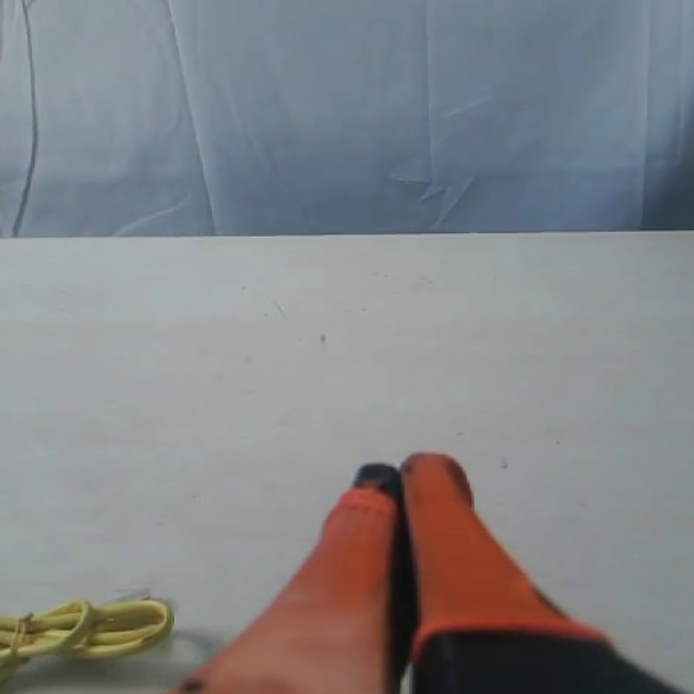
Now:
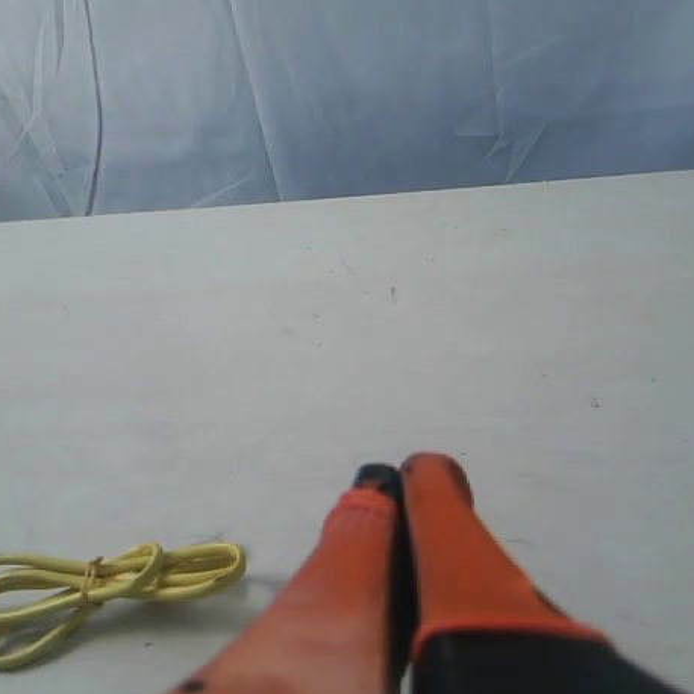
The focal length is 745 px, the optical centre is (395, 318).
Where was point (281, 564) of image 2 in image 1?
[208, 620]
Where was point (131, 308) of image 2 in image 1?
[61, 342]
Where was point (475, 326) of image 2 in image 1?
[400, 381]
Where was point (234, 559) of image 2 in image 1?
[162, 618]
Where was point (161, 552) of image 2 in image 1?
[91, 608]
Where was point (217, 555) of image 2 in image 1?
[145, 612]
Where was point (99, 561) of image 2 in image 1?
[30, 617]
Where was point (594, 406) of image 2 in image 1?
[505, 468]
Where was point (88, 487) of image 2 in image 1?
[15, 534]
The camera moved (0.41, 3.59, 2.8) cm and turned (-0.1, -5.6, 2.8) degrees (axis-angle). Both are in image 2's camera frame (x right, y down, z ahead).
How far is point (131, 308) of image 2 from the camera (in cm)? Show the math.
Match in image 1: (61, 342)
Lens distortion: small
With the camera's turn undone = (61, 342) rotated by (0.1, 5.6, -2.8) degrees = (146, 354)
Shift in y = 354 - 308 = 46 px
Pixels from centre = 354 - 318 = 36 px
Depth = (focal length × move down - pixels from centre × move ahead) / shift = (745 × 3.59 - 36 × 2.8) / 46 = (2674.55 - 100.8) / 46 = 2573.75 / 46 = 56.0 cm
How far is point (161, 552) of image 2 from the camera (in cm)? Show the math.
Match in image 1: (91, 608)
Lens distortion: small
With the camera's turn undone = (91, 608) rotated by (0.1, 5.6, -2.8) degrees = (187, 609)
Shift in y = 609 - 552 = 57 px
Pixels from centre = 609 - 318 = 291 px
Depth = (focal length × move down - pixels from centre × move ahead) / shift = (745 × 3.59 - 291 × 2.8) / 57 = (2674.55 - 814.8) / 57 = 1859.75 / 57 = 32.6 cm
